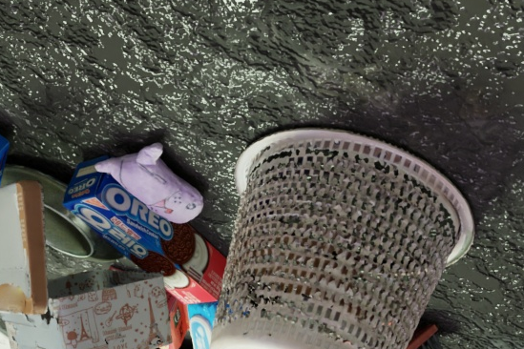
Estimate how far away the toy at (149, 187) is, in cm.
86.8
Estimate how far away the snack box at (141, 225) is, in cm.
95.3
